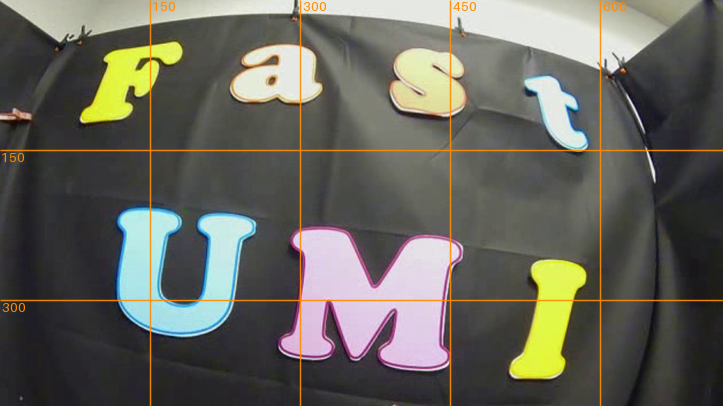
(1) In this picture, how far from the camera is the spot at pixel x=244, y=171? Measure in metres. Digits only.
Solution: 0.79
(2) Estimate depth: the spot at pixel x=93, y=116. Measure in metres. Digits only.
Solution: 0.80
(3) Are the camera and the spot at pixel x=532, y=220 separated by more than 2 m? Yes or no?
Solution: no
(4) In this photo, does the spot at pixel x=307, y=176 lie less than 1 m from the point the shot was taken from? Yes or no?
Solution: yes
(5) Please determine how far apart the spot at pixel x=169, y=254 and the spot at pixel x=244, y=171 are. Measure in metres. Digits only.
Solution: 0.27
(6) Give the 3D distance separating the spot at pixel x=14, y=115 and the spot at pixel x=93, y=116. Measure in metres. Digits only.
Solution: 0.32
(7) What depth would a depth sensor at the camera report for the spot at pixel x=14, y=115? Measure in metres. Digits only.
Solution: 0.72
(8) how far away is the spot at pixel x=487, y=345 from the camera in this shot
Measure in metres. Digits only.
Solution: 0.71
